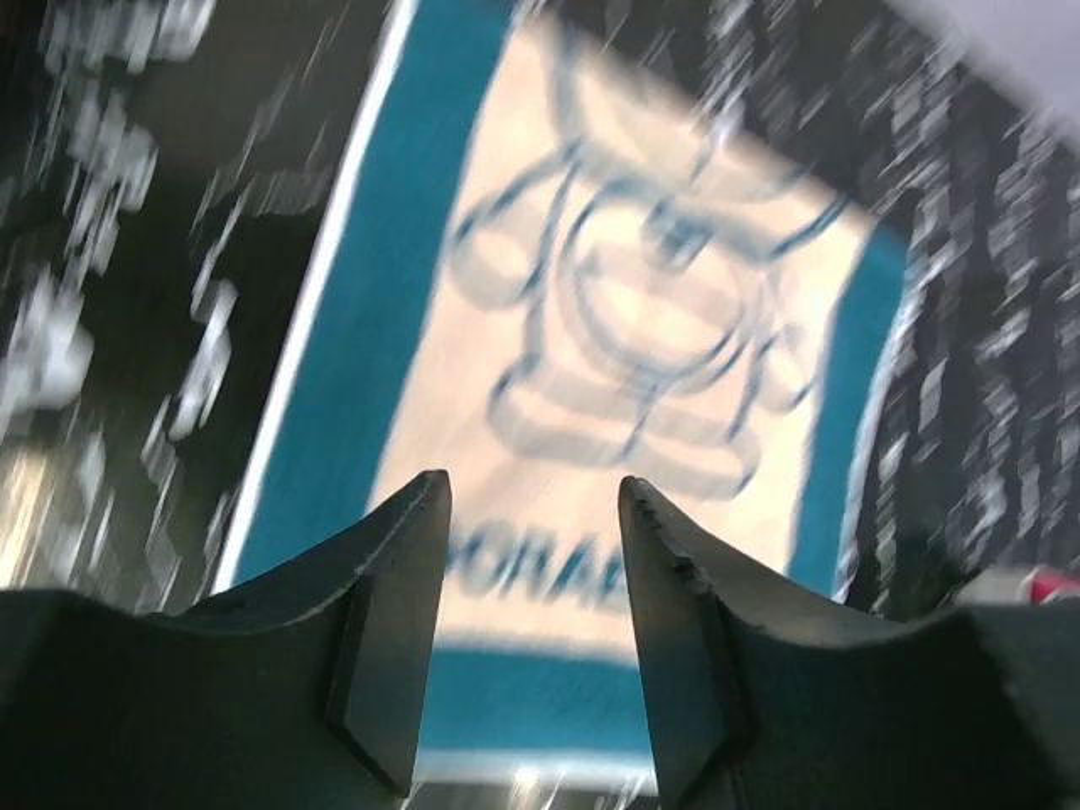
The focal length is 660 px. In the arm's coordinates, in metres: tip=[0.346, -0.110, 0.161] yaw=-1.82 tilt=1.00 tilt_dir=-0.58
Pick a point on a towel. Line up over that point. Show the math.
Towel: pixel (579, 287)
Going straight down, the gripper lands at: (374, 471)
Offset right in the picture ~ 0.100 m
Offset up in the picture ~ 0.094 m
Picture right, in the arm's axes = (cos(yaw), sin(yaw)) = (cos(-1.82), sin(-1.82)) = (-0.247, -0.969)
Picture up, in the arm's axes = (-sin(yaw), cos(yaw)) = (0.969, -0.247)
Move = offset right * picture right + offset up * picture up = 0.100 * (-0.247, -0.969) + 0.094 * (0.969, -0.247) = (0.066, -0.120) m
Target = tip + move = (0.346, -0.110) + (0.066, -0.120) = (0.412, -0.230) m
Distance to move = sqrt(0.066**2 + (-0.120)**2) = 0.137 m
Lined up already (within 0.02 m)? 0.137 >= 0.02, so no
